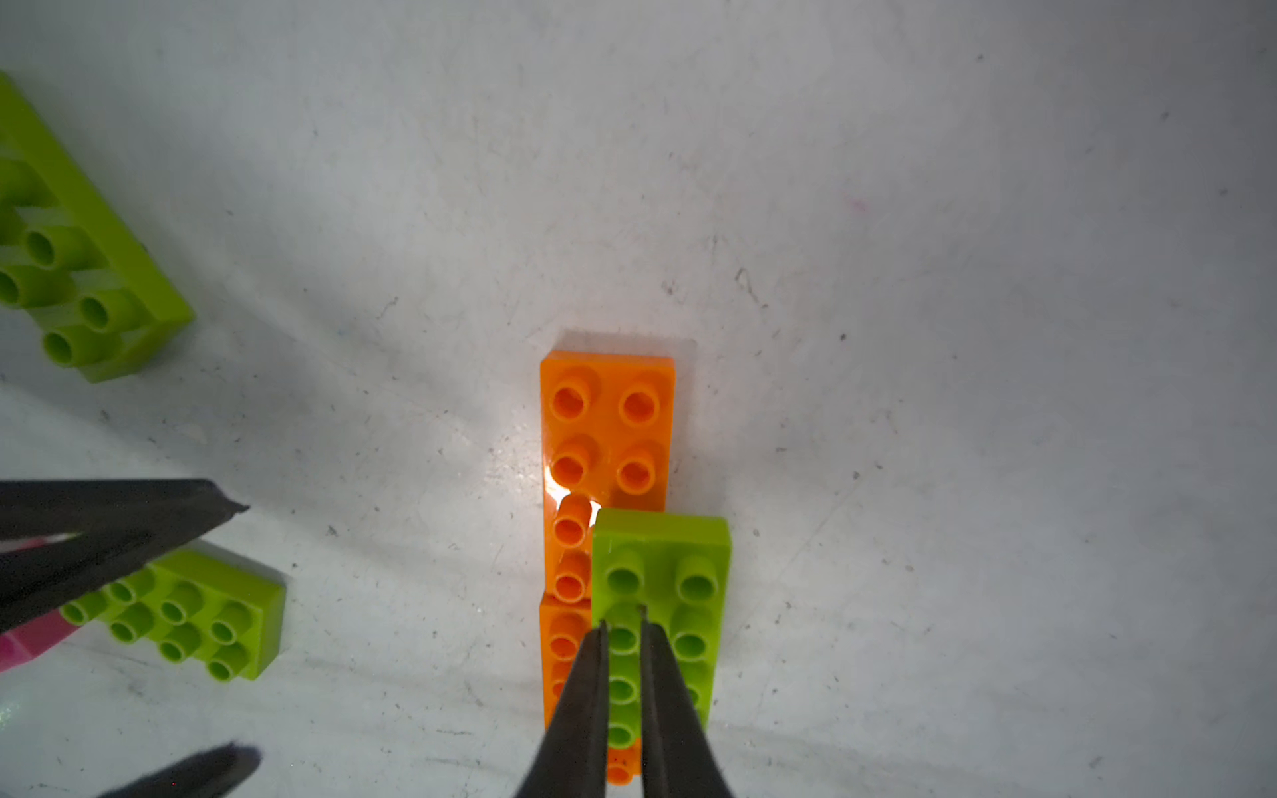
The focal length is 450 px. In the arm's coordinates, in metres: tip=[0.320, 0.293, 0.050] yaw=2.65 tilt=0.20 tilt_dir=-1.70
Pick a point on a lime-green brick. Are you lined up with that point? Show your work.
Lime-green brick: at (690, 552)
Spot straight below the gripper: (633, 615)
Offset right in the picture: about 0.013 m
Offset up in the picture: about 0.015 m
Picture right, in the arm's axes = (cos(yaw), sin(yaw)) = (cos(2.65), sin(2.65)) = (-0.882, 0.472)
Picture up, in the arm's axes = (-sin(yaw), cos(yaw)) = (-0.472, -0.882)
Move = offset right * picture right + offset up * picture up = 0.013 * (-0.882, 0.472) + 0.015 * (-0.472, -0.882) = (-0.019, -0.007) m
Goal = tip + move = (0.320, 0.293) + (-0.019, -0.007) = (0.301, 0.286) m
Length of the move = sqrt((-0.019)^2 + (-0.007)^2) = 0.02025 m
Lined up (within 0.02 m)? 0.02025 >= 0.02, so no
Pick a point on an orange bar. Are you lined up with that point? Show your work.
Orange bar: at (604, 427)
Spot straight below the gripper: (633, 615)
Offset right in the picture: about -0.007 m
Offset up in the picture: about 0.039 m
Picture right, in the arm's axes = (cos(yaw), sin(yaw)) = (cos(2.65), sin(2.65)) = (-0.882, 0.472)
Picture up, in the arm's axes = (-sin(yaw), cos(yaw)) = (-0.472, -0.882)
Move = offset right * picture right + offset up * picture up = -0.007 * (-0.882, 0.472) + 0.039 * (-0.472, -0.882) = (-0.012, -0.038) m
Goal = tip + move = (0.320, 0.293) + (-0.012, -0.038) = (0.308, 0.255) m
Length of the move = sqrt((-0.012)^2 + (-0.038)^2) = 0.040 m
Lined up (within 0.02 m)? 0.040 >= 0.02, so no
